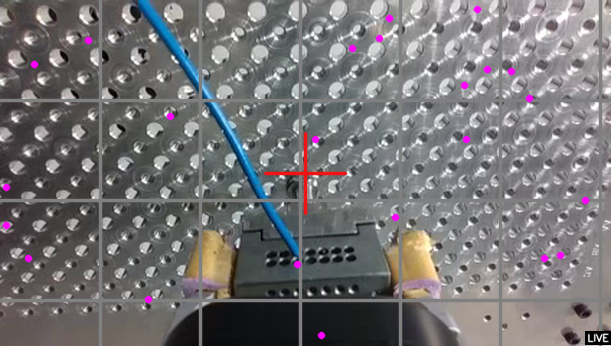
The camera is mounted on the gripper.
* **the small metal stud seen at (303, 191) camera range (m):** 0.250
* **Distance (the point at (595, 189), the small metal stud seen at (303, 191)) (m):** 0.186
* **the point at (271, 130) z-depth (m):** 0.242
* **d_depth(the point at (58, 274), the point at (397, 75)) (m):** 0.052
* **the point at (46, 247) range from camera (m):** 0.272
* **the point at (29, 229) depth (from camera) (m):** 0.265
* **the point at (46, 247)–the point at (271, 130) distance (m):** 0.161
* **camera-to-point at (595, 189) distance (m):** 0.275
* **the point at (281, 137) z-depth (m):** 0.244
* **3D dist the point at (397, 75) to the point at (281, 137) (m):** 0.071
